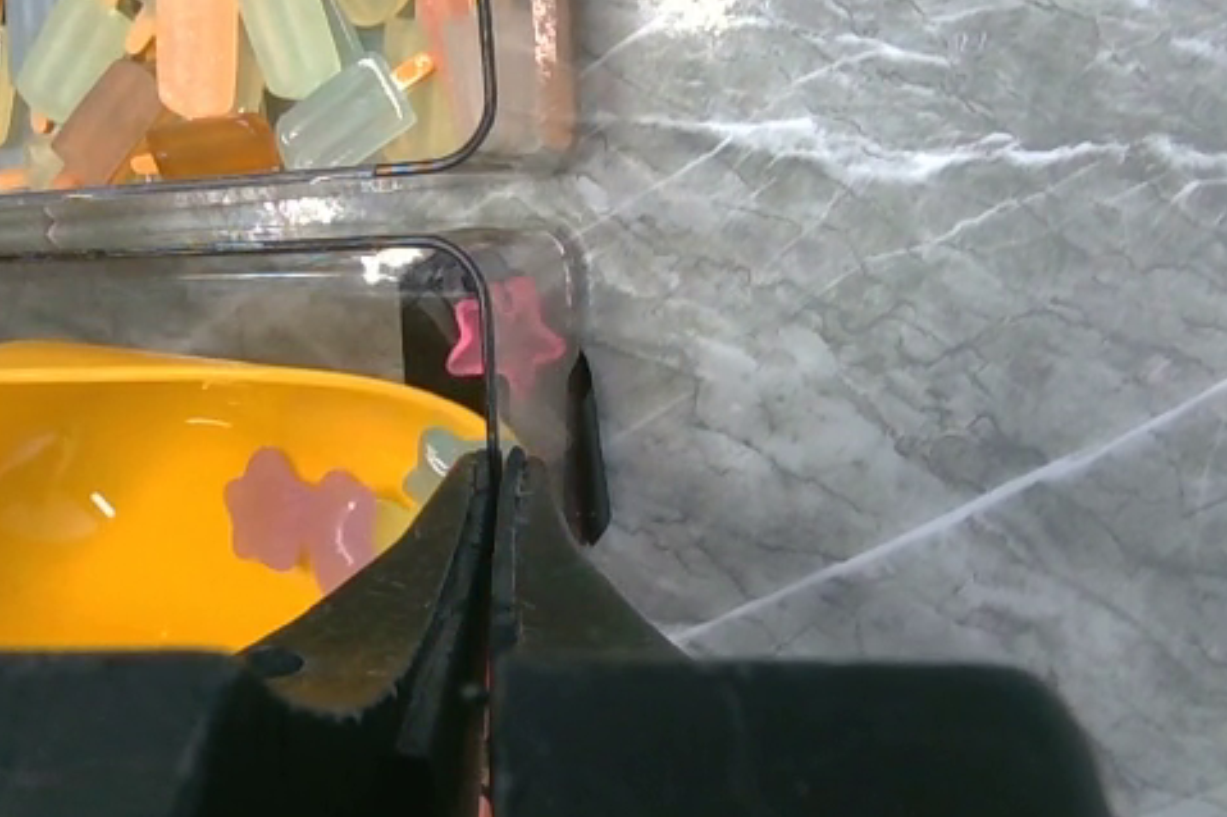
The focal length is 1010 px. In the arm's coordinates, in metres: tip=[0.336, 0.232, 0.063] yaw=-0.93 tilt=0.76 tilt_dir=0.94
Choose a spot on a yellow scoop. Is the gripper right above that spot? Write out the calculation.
Yellow scoop: pixel (21, 498)
Where the gripper would land: (571, 416)
Offset right in the picture ≈ -0.090 m
Offset up in the picture ≈ -0.012 m
Picture right, in the arm's axes = (cos(yaw), sin(yaw)) = (cos(-0.93), sin(-0.93)) = (0.598, -0.802)
Picture up, in the arm's axes = (-sin(yaw), cos(yaw)) = (0.802, 0.598)
Move = offset right × picture right + offset up × picture up = -0.090 × (0.598, -0.802) + (-0.012) × (0.802, 0.598) = (-0.063, 0.065) m
Target = tip + move = (0.336, 0.232) + (-0.063, 0.065) = (0.273, 0.297) m
Length of the move = √((-0.063)² + 0.065²) = 0.091 m
Lined up (within 0.02 m)? 0.091 ≥ 0.02, so no
